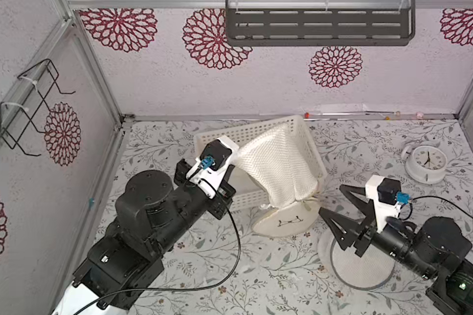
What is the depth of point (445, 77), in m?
1.175
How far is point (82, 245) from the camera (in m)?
0.965
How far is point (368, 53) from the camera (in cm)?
112.0
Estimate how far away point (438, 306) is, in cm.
55.8
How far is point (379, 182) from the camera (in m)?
0.566
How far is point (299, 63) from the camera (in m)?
1.139
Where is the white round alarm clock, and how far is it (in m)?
(426, 163), 1.061 m
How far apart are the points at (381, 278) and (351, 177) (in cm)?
32.5
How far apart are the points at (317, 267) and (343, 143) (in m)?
0.431
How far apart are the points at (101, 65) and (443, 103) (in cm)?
112.4
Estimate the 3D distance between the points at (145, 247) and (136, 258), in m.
0.018
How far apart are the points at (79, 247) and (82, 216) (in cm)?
11.8
